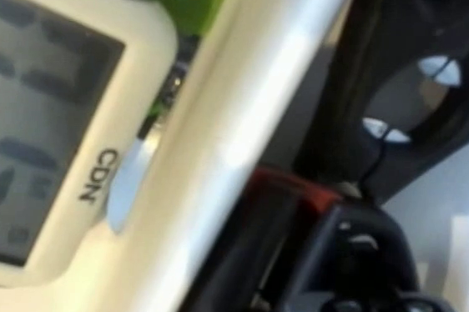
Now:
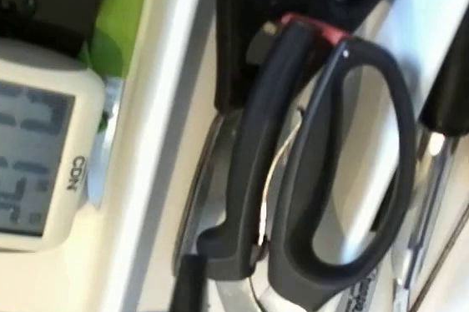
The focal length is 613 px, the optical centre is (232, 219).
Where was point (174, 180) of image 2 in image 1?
hidden
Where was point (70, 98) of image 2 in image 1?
[117, 45]
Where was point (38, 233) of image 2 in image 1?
[19, 260]
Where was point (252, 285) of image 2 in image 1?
out of view
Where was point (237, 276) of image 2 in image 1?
out of view
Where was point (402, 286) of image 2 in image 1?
out of view
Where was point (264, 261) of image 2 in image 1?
out of view
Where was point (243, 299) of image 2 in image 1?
out of view
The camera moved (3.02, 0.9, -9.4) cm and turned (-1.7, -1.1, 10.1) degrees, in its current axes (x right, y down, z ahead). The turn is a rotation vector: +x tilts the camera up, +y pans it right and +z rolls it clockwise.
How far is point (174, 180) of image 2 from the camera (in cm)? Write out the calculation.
Match in image 1: hidden, so can't triangulate
Depth ≈ 27.1 cm
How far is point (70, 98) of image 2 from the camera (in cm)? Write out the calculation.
Match in image 1: (117, 45)
Lens distortion: small
Without the rotation = (117, 45) rotated by (1.7, 1.1, -10.1) degrees = (98, 48)
Parallax in y = 48 - 98 = -50 px
Pixels from centre = 48 - 219 = -171 px
Depth = (focal length × move down - pixels from centre × move ahead) / parallax = (613 × 0.9 - (-171) × (-9.4)) / (-50) = (551.7 - 1607.4) / (-50) = -1055.7 / (-50) = 21.1 cm
